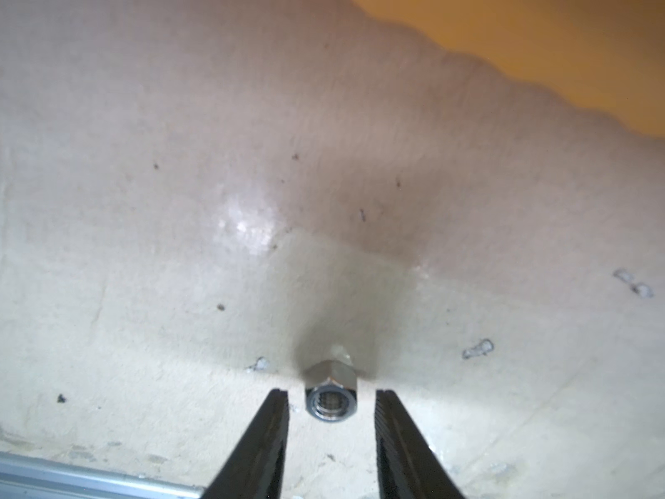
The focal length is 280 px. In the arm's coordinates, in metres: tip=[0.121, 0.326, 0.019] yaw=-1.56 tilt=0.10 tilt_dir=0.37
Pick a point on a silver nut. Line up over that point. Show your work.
Silver nut: pixel (332, 382)
Spot straight below the gripper: (333, 395)
Error right in the picture: about -0.001 m
Error up in the picture: about 0.005 m
Picture right, in the arm's axes = (cos(yaw), sin(yaw)) = (cos(-1.56), sin(-1.56)) = (0.011, -1.000)
Picture up, in the arm's axes = (-sin(yaw), cos(yaw)) = (1.000, 0.011)
Move = error right * picture right + error up * picture up = -0.001 * (0.011, -1.000) + 0.005 * (1.000, 0.011) = (0.005, 0.001) m
Target = tip + move = (0.121, 0.326) + (0.005, 0.001) = (0.126, 0.327) m
Length of the move = sqrt(0.005^2 + 0.001^2) = 0.005 m
Lined up before moving (within 0.02 m)? 0.005 < 0.02, so yes
